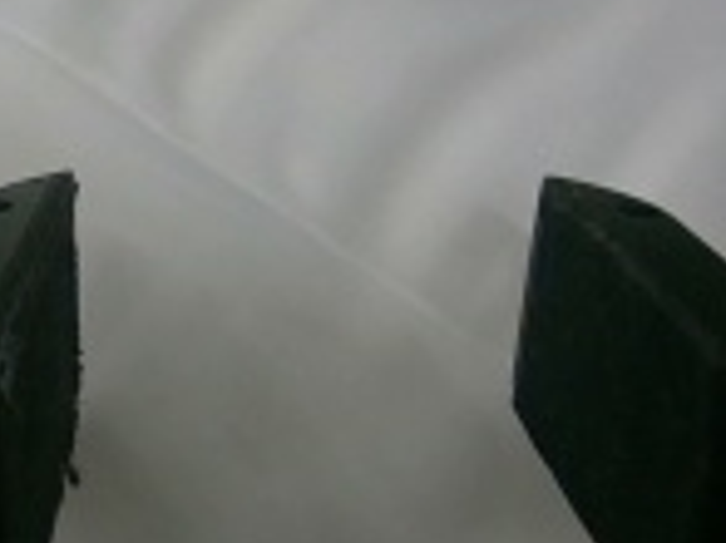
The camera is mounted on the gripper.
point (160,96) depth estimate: 20.9 centimeters.
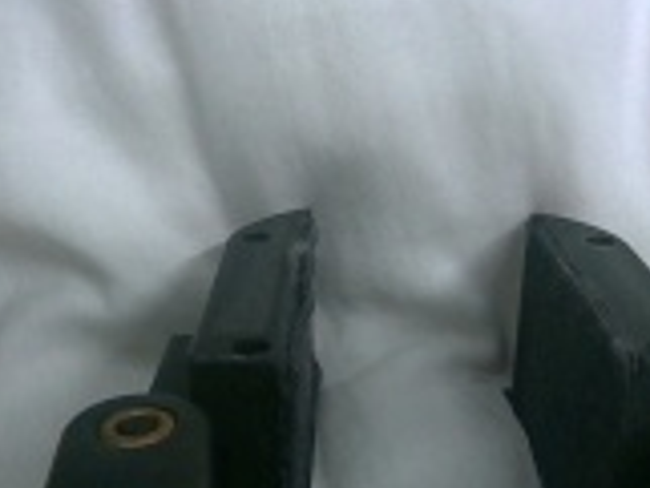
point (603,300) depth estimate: 8.4 centimeters.
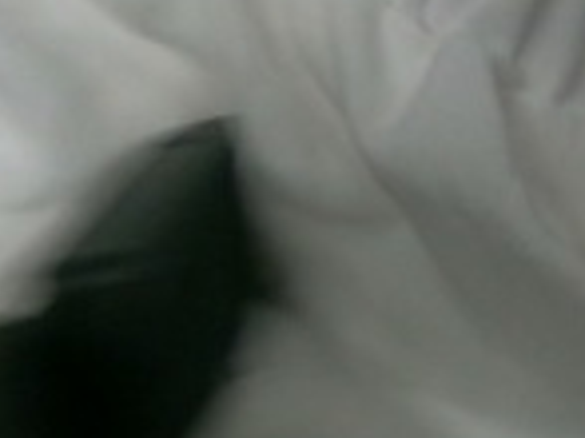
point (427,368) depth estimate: 9.0 centimeters.
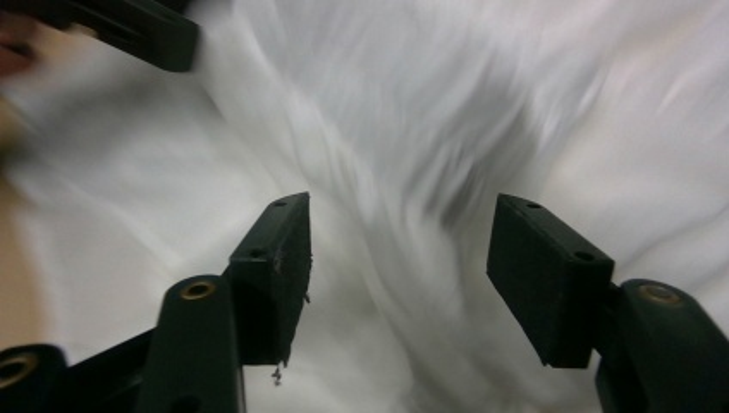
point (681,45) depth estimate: 19.4 centimeters.
